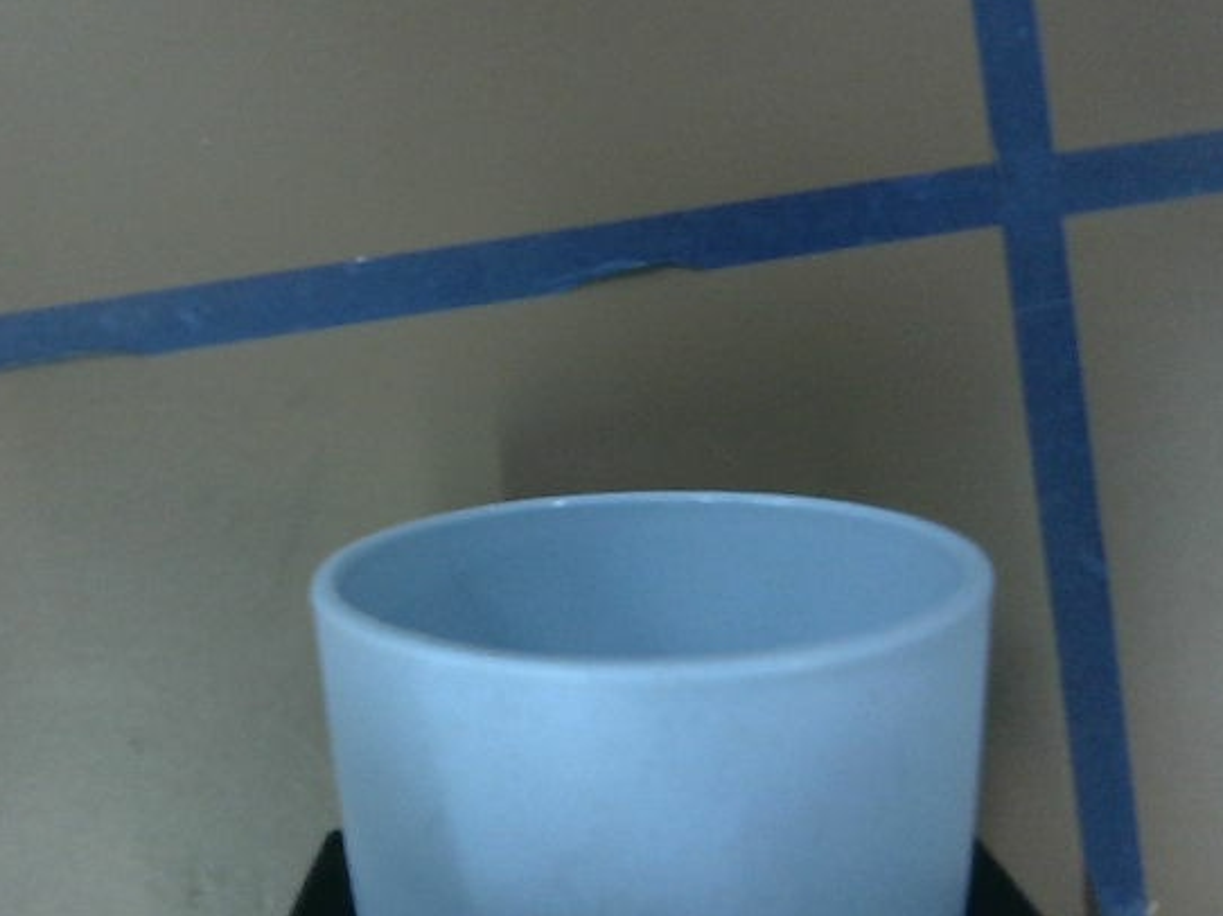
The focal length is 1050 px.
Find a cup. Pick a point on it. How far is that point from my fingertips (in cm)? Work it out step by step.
Where the fingertips would meet: at (642, 866), depth ≈ 16.0 cm
Cup: at (657, 734), depth ≈ 10.8 cm
Ahead = object depth - fingertip depth = 10.8 - 16.0 = -5.2 cm
Right of the fingertips ≈ -0.2 cm
Down from the fingertips ≈ -3.3 cm
Straight-line distance = √(ahead² + right² + down²) = √((-5.2)² + (-0.2)² + (-3.3)²) = 6.2 cm
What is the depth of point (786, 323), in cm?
16.8
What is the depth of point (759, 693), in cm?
10.9
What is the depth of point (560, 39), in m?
0.16
